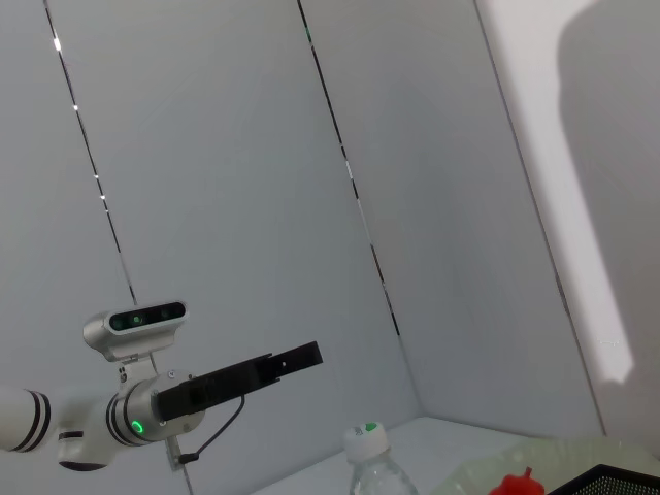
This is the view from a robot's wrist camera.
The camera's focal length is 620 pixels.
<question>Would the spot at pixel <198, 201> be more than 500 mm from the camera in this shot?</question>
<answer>Yes.</answer>
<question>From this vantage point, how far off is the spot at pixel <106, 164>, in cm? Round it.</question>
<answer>Approximately 95 cm.</answer>
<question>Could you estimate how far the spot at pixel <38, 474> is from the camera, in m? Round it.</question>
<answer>Roughly 0.87 m.</answer>
